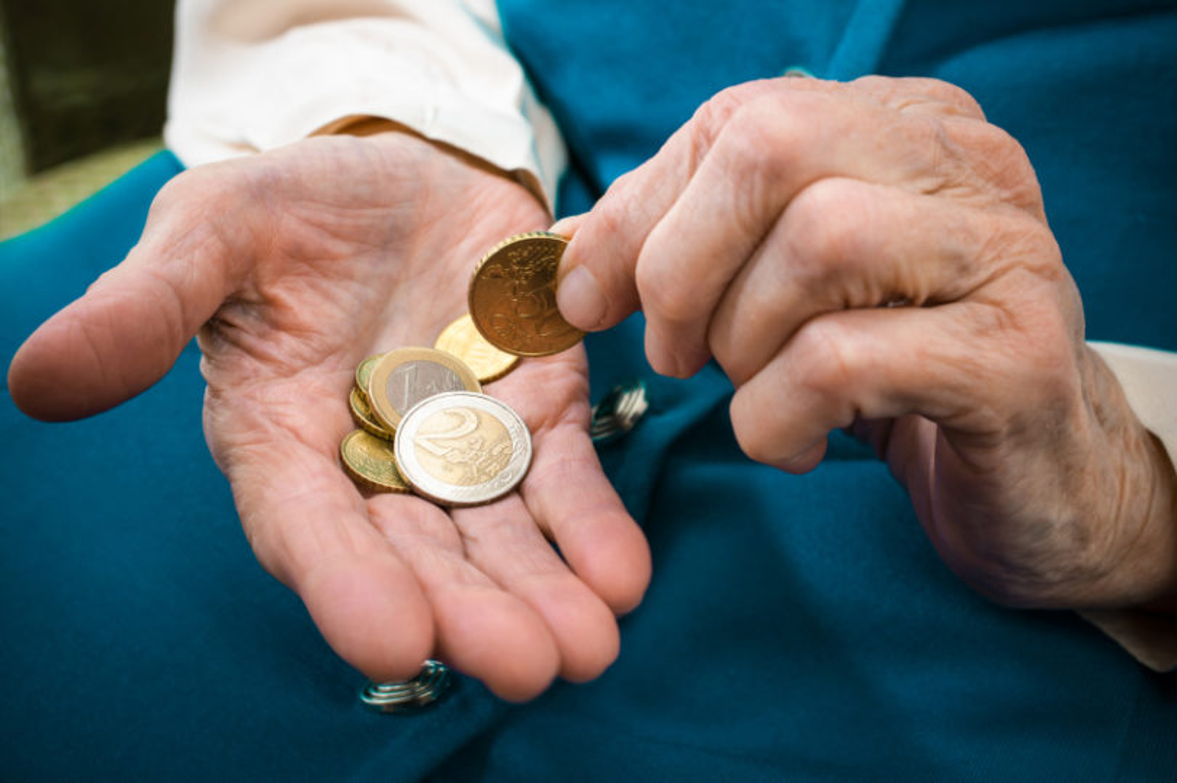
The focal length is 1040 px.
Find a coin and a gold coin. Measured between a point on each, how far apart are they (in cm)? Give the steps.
Coin: pixel (462, 449), depth ≈ 20.0 cm
Gold coin: pixel (522, 297), depth ≈ 19.8 cm
Gap across the image ≈ 3.1 cm
Depth gap = 20.0 - 19.8 = 0.2 cm
Straight-line distance = √(gap across the image² + depth gap²) = √(3.1² + 0.2²) = 3.1 cm
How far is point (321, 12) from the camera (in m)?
0.292
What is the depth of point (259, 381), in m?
0.201
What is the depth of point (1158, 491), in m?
0.199
